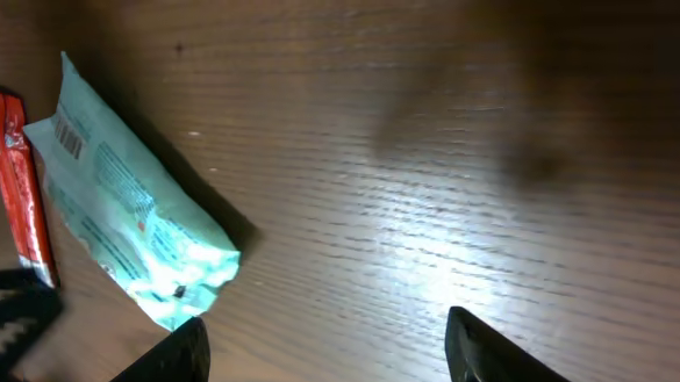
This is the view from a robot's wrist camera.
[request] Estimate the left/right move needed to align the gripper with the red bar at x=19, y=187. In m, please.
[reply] Around 0.198 m left.
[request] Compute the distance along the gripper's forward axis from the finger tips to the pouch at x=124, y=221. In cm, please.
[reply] About 8.8 cm along the axis.
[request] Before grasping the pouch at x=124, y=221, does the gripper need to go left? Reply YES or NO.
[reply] YES.
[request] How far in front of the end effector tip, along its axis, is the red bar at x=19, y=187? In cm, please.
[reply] Roughly 15.6 cm.
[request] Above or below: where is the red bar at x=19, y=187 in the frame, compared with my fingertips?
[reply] In the frame, the red bar at x=19, y=187 is above the fingertips.
